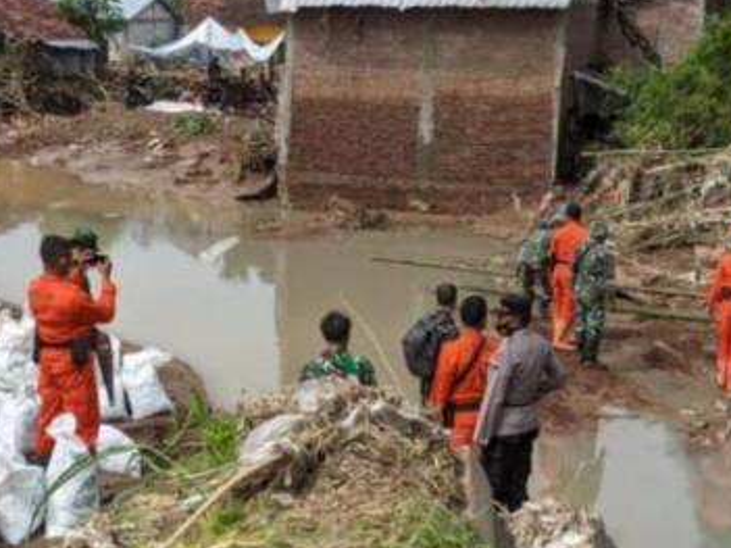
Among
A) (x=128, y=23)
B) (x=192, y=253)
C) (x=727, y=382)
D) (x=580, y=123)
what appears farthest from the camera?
(x=128, y=23)

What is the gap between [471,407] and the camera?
6126mm

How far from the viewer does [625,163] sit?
1491 cm

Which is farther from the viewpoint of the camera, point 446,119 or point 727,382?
point 446,119

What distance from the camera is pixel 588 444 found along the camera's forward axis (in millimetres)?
8157

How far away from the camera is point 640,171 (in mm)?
14627

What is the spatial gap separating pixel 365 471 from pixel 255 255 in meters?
11.4

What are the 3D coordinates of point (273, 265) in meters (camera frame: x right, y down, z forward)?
(-1.14, -0.10, 14.24)

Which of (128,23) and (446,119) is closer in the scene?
(446,119)

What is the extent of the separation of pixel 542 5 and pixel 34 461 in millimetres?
11424

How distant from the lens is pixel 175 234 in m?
16.5

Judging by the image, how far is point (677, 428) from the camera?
849 centimetres

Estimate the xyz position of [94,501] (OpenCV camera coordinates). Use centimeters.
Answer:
(-140, 118, 591)

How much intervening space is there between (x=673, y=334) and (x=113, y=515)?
790 cm

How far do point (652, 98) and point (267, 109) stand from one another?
13280 millimetres

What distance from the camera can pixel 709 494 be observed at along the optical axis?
7.41 m

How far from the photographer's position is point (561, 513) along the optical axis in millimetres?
4935

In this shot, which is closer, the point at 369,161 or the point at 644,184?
the point at 644,184

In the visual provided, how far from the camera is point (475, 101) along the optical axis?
16857 mm

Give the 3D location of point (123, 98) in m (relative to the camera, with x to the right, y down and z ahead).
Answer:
(-6.60, -4.78, 31.17)

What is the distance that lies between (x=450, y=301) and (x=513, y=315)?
3.65ft

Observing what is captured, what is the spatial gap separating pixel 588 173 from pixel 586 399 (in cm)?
795

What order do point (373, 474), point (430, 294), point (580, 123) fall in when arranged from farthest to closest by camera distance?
1. point (580, 123)
2. point (430, 294)
3. point (373, 474)
